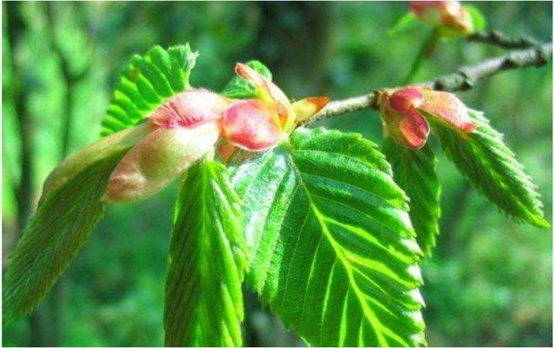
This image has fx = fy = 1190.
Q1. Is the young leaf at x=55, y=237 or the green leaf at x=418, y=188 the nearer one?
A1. The young leaf, I think.

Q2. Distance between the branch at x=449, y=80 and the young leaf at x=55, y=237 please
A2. Close to 3 in.

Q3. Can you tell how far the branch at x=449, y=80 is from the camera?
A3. 7 in.

